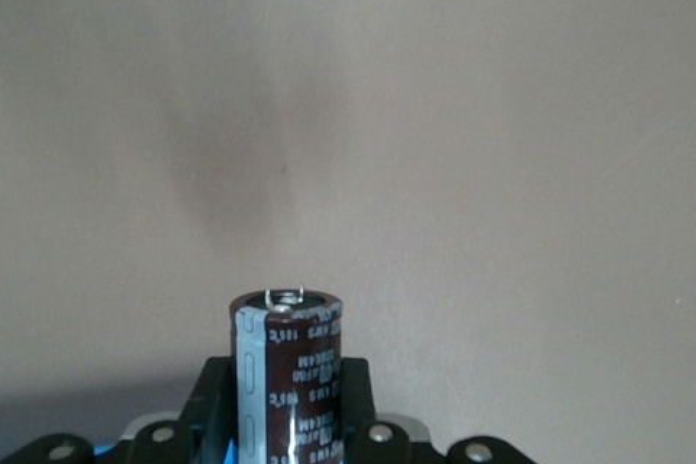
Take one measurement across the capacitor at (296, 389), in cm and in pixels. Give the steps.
Physical size ~ 2.5 cm
Opposite edges: (237, 389), (338, 389)
Apparent size = 338 - 237 = 101 px
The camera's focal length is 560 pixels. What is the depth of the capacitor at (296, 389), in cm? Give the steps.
Depth = focal length * physical size / apparent size = 560 * 2.5 / 101 = 13.9 cm
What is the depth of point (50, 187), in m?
0.24
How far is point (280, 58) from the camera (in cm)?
23.8
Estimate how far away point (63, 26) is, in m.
0.23
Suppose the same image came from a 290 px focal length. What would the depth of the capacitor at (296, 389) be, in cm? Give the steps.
Depth = focal length * physical size / apparent size = 290 * 2.5 / 101 = 7.2 cm
